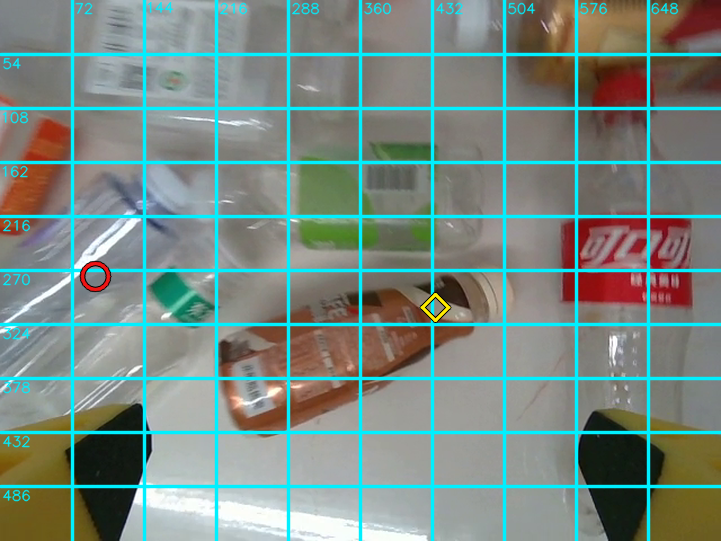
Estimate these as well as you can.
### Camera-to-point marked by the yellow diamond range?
It's roughly 23.8 centimetres from the lens.

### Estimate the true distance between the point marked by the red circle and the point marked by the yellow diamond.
Just about 19.2 centimetres.

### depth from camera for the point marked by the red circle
Depth: 25.0 centimetres.

